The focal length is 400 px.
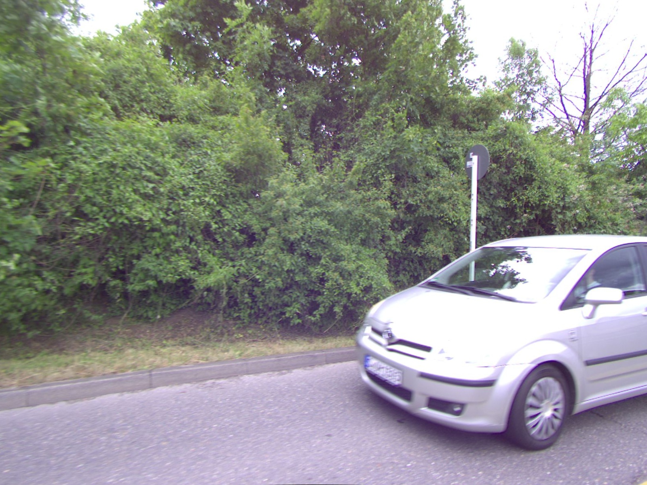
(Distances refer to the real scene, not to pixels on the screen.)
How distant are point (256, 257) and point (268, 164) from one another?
5.30 ft

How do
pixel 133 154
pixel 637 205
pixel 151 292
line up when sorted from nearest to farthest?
pixel 133 154 < pixel 151 292 < pixel 637 205

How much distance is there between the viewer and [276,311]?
646 cm

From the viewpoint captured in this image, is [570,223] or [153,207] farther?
[570,223]

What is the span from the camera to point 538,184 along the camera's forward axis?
8.84 meters

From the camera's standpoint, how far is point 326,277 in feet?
20.8

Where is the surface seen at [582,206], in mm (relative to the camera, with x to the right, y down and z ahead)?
(6363, -847, 9907)

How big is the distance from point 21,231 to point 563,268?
6.28 m

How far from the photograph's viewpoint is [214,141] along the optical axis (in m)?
6.64

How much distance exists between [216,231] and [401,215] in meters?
3.86

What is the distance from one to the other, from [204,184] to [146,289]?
173 cm

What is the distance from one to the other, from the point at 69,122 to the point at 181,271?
2.23m

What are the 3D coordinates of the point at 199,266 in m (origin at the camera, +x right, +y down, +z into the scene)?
(-1.84, 0.35, 5.87)

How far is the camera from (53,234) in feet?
16.7

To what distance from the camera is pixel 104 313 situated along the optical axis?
549 cm

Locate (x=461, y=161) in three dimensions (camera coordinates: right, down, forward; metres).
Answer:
(2.98, -1.69, 8.68)

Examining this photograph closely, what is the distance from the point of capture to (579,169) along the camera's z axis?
32.5ft

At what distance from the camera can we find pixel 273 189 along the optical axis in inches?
224

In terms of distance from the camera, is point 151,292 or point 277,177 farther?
point 277,177

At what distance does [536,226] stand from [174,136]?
343 inches

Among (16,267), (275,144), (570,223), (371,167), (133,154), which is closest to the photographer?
(16,267)

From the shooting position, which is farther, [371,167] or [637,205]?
[637,205]

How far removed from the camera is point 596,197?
10.2m
